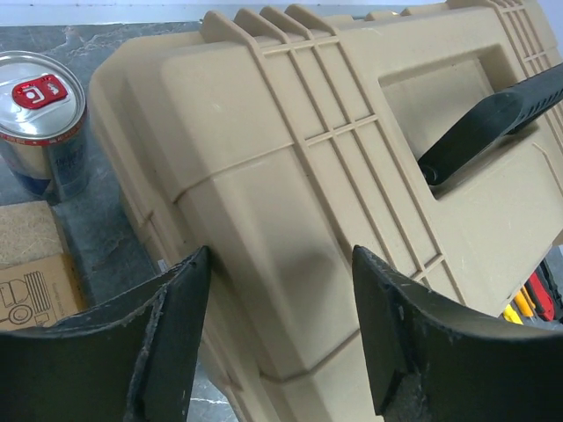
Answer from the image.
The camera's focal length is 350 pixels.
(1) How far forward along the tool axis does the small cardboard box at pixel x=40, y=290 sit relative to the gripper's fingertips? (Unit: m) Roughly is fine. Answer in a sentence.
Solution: In the gripper's forward direction, the gap from the tips to the small cardboard box at pixel x=40, y=290 measures 0.03 metres.
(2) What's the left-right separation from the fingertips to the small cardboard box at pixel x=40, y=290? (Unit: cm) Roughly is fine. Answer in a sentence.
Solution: To line the gripper up with the small cardboard box at pixel x=40, y=290, it needs to move 17 centimetres to the left.
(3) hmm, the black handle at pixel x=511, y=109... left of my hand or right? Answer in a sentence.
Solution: In this image, the black handle at pixel x=511, y=109 sits on the gripper's right.
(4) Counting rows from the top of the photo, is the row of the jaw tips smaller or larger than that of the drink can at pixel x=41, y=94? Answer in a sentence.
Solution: The row number is larger for the jaw tips.
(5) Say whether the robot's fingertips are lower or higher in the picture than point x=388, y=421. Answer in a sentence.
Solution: The robot's fingertips are higher in the picture.
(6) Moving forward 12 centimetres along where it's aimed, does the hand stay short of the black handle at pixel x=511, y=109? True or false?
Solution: False.
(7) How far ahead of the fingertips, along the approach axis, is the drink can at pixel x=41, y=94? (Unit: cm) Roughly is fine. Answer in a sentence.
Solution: The forward offset of the drink can at pixel x=41, y=94 from the gripper's fingertips along the gripper's axis is 9 centimetres.
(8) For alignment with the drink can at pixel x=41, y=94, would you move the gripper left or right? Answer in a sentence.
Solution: In the photo, the drink can at pixel x=41, y=94 is found to the left of the gripper.
